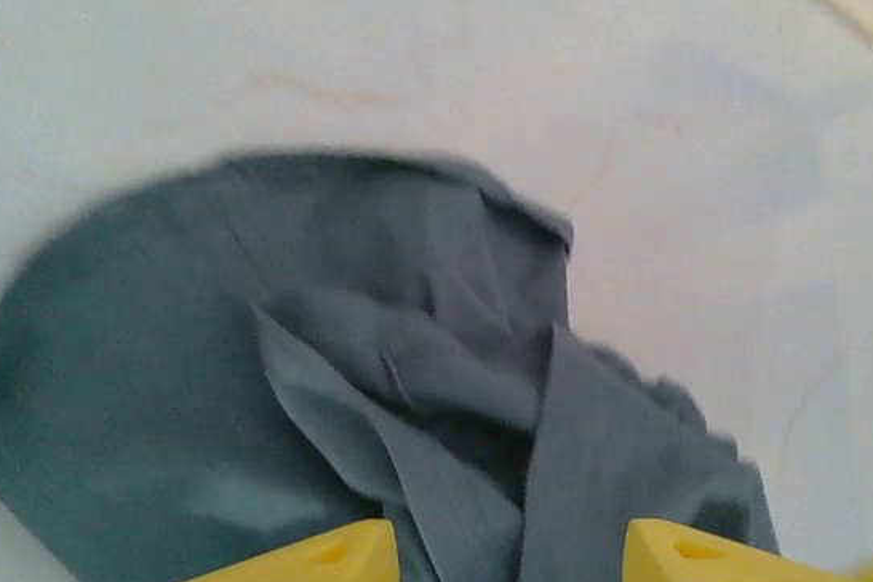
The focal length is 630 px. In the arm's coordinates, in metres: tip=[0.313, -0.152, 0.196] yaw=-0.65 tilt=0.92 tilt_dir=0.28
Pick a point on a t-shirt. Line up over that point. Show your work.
T-shirt: pixel (422, 350)
Where the gripper would land: (226, 510)
Offset right in the picture ≈ 0.054 m
Offset up in the picture ≈ 0.056 m
Picture right, in the arm's axes = (cos(yaw), sin(yaw)) = (cos(-0.65), sin(-0.65)) = (0.796, -0.605)
Picture up, in the arm's axes = (-sin(yaw), cos(yaw)) = (0.605, 0.796)
Move = offset right · picture right + offset up · picture up = 0.054 · (0.796, -0.605) + 0.056 · (0.605, 0.796) = (0.077, 0.012) m
New position = tip + move = (0.313, -0.152) + (0.077, 0.012) = (0.390, -0.140) m
Length of the move = √(0.077² + 0.012²) = 0.078 m
Lined up already (within 0.02 m)? 0.078 ≥ 0.02, so no
